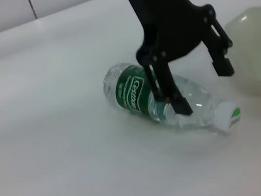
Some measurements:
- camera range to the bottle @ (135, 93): 0.449 metres
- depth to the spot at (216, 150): 0.409 metres
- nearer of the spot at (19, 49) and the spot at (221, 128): the spot at (221, 128)
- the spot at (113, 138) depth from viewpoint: 0.462 metres
